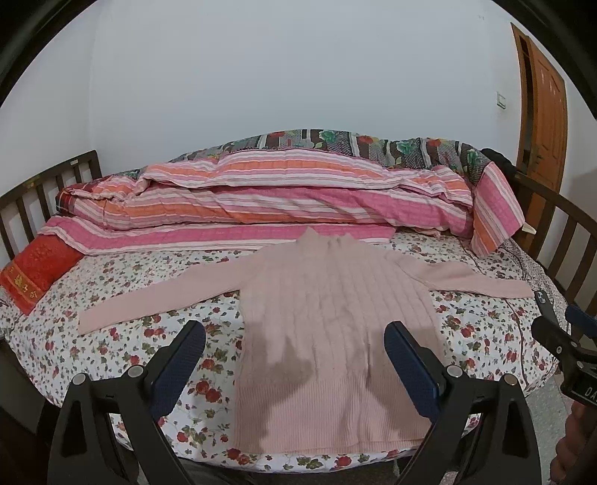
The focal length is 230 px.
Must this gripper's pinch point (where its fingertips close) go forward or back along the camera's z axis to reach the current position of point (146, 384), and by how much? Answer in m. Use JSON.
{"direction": "back", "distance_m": 0.071}

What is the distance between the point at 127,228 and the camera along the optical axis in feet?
2.044

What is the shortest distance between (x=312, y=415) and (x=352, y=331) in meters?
0.151

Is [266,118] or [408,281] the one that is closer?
[408,281]

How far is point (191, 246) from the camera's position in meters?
0.582

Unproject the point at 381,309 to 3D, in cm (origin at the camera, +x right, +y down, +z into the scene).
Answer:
(15.7, 9.1, 38.9)

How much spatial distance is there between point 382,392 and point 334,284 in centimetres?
24.5

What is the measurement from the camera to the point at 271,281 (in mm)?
472

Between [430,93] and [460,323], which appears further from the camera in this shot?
[430,93]

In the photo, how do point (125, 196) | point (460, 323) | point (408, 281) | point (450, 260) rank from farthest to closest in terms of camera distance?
1. point (125, 196)
2. point (450, 260)
3. point (408, 281)
4. point (460, 323)

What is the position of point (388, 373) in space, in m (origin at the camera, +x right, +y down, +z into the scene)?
(0.138, 0.166, 0.286)

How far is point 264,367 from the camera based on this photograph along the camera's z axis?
11.91 inches

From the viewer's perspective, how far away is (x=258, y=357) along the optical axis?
0.316 meters

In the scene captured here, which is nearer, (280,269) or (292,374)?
(292,374)

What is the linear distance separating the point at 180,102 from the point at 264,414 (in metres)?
1.040

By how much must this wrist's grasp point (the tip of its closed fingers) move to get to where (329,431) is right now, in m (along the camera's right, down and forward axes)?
(0.044, 0.186, 0.101)

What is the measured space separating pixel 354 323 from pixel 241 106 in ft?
2.635

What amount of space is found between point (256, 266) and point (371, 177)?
0.419 metres

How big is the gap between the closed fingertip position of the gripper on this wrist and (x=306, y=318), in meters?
0.261

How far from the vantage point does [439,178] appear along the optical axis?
2.014 ft

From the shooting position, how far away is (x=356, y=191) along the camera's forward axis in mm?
604

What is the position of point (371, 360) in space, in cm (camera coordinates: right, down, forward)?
(11.4, 15.1, 30.4)

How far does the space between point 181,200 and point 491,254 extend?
39.97 inches

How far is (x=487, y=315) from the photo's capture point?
348mm

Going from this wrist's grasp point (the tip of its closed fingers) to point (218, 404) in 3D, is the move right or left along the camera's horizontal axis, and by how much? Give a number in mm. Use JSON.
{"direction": "left", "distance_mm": 106}

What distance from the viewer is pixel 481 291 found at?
0.404 metres

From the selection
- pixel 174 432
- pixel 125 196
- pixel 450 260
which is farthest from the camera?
pixel 125 196
